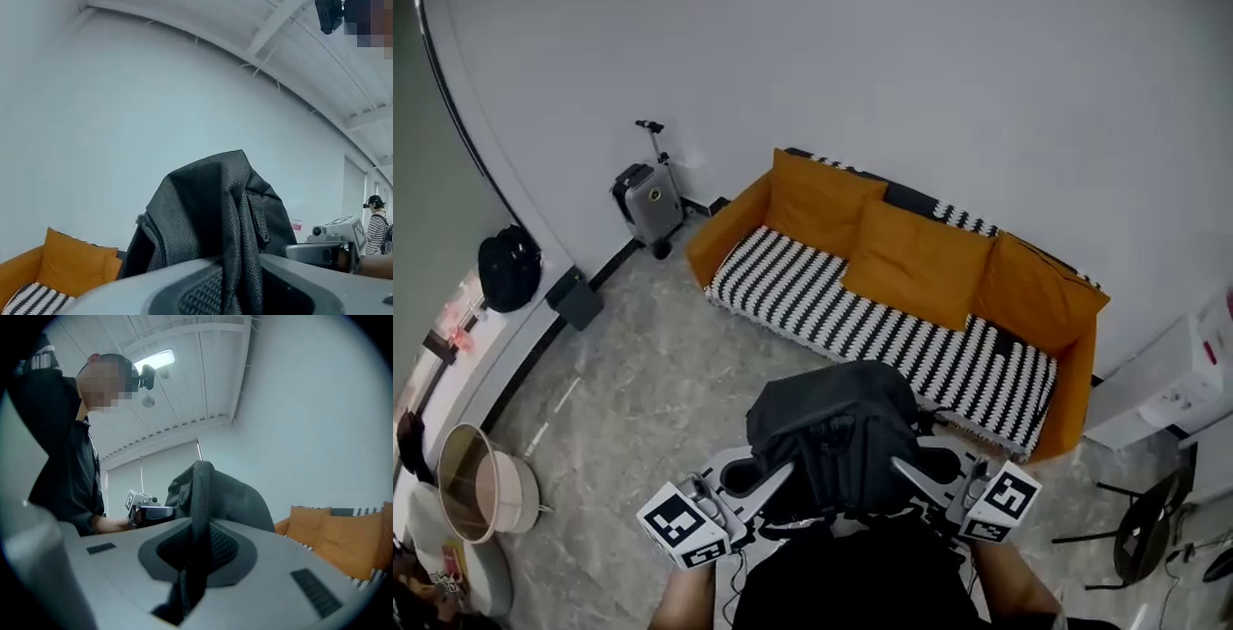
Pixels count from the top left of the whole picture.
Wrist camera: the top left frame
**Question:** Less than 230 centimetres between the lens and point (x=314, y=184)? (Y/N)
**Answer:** Y

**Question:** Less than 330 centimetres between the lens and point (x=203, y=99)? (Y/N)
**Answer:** Y

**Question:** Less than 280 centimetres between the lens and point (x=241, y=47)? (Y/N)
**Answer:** Y

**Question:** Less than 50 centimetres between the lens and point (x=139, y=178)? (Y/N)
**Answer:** N

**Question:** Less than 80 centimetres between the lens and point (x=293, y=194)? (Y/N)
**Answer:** N

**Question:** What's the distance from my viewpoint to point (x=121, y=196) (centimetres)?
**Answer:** Approximately 107.3 centimetres

